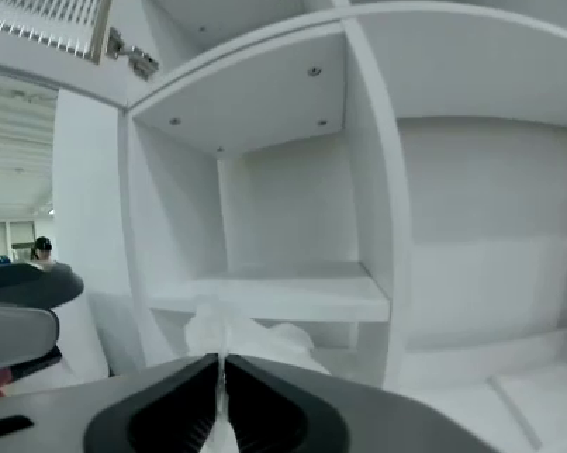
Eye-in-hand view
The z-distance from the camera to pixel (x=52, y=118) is 54.0 in.
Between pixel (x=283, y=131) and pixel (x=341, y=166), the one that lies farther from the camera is pixel (x=341, y=166).
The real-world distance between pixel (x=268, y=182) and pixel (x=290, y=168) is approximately 2.3 in.
